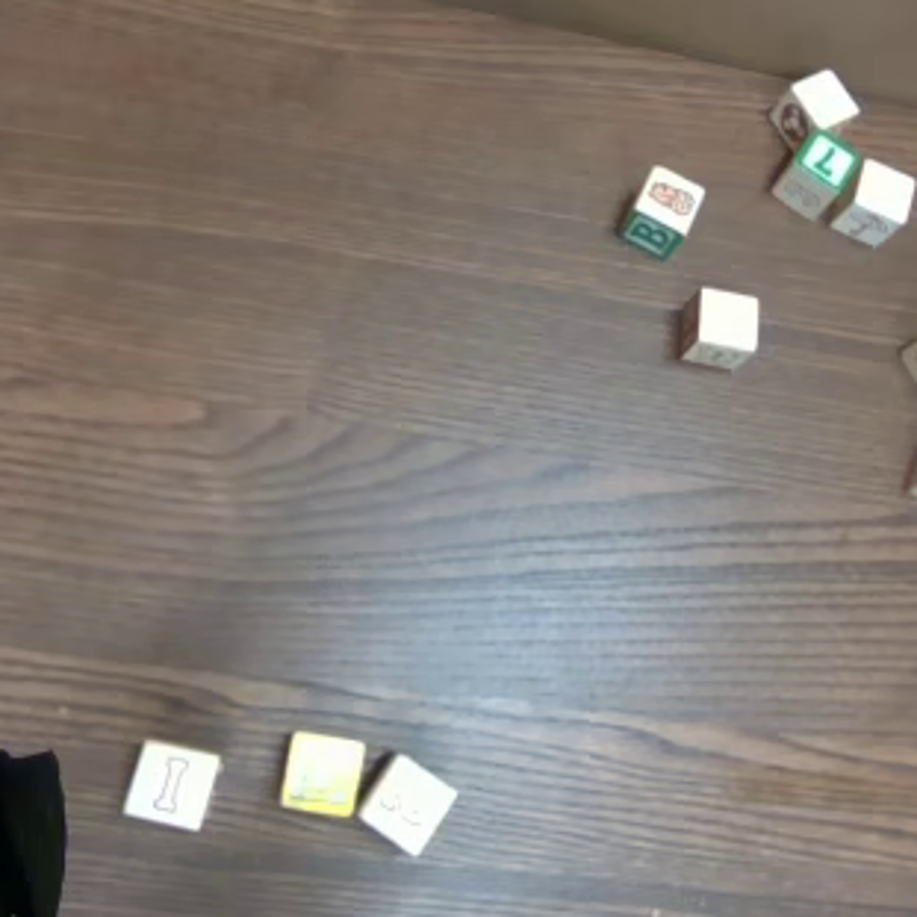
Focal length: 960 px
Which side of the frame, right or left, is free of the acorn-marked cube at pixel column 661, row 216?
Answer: Left
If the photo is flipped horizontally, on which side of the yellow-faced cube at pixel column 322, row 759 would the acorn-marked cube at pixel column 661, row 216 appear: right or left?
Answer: Left
